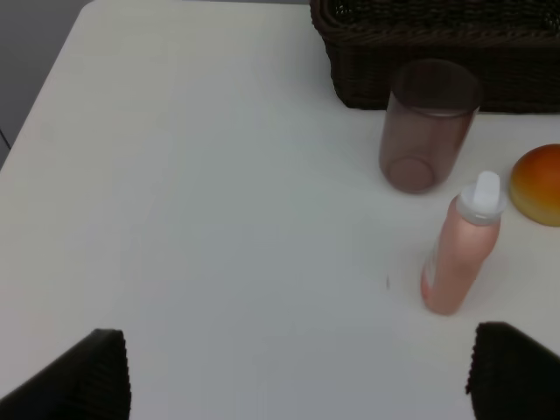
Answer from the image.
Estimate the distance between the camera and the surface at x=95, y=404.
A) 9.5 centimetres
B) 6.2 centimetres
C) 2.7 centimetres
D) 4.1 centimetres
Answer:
A)
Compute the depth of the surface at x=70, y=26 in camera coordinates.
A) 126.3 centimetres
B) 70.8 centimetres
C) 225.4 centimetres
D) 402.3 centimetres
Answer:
B)
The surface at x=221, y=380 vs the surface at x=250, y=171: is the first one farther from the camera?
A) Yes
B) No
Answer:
B)
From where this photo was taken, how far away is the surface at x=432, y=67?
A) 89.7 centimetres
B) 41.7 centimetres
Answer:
B)
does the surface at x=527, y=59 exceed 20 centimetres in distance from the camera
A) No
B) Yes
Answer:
B)
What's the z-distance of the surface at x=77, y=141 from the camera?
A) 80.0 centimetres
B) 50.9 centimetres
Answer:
B)
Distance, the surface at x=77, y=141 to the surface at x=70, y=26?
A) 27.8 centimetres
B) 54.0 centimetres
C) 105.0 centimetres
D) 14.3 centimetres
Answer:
A)
